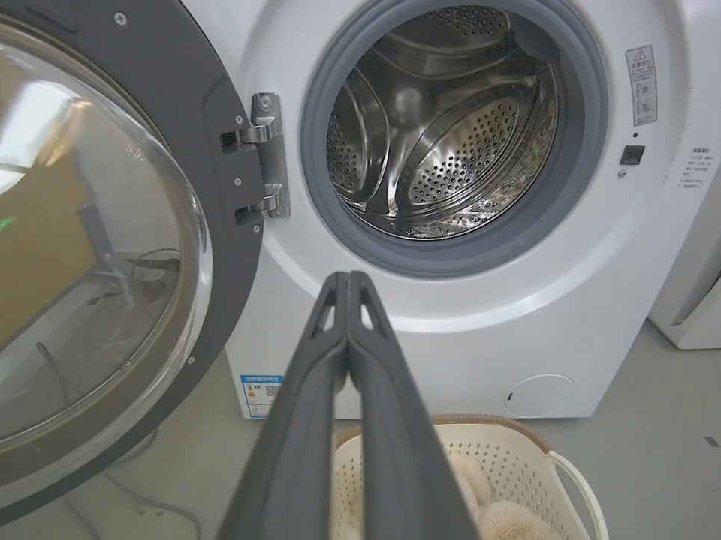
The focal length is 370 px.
(1) Please tell me the depth of the spot at (626, 283) as seen from the camera. Measure in millimeters. Leave out the unit.
Solution: 477
(2) Please tell me the depth of the spot at (634, 479) as seen from the camera. Measure in millimeters. Leave out the unit.
Solution: 570
(3) Please tell me the depth of the spot at (393, 116) as seen from the camera. Measure in millimeters. Leave out the unit.
Solution: 732
